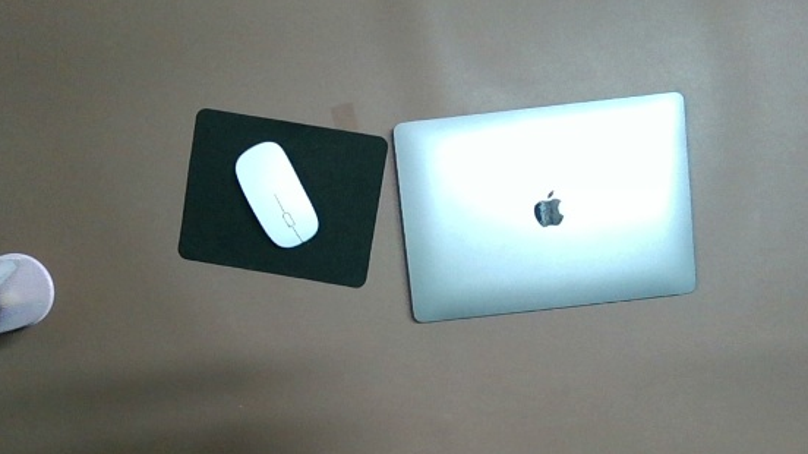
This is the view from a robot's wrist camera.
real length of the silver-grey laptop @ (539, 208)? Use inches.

11.9 in.

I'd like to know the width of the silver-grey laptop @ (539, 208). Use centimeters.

20.8 cm.

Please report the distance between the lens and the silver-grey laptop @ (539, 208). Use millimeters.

595 mm.

